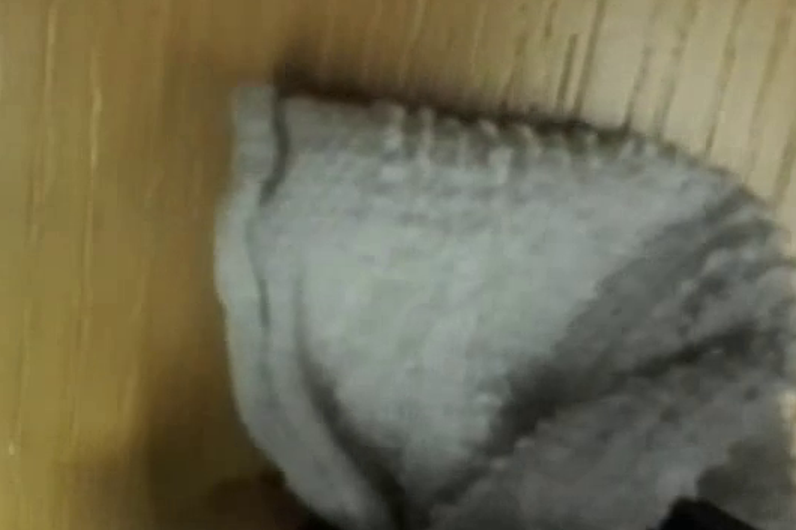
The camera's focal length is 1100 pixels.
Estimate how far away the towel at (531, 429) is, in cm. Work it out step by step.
Real size ≈ 7.6 cm
Edges: (250, 431), (788, 428)
Size in pixels = √((788 - 250)² + (431 - 428)²) = 538 px
Distance = focal length × real size / size in pixels = 1100 × 7.6 / 538 = 15.5 cm
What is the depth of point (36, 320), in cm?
15.2
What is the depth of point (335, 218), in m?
0.14
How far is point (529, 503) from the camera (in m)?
0.15
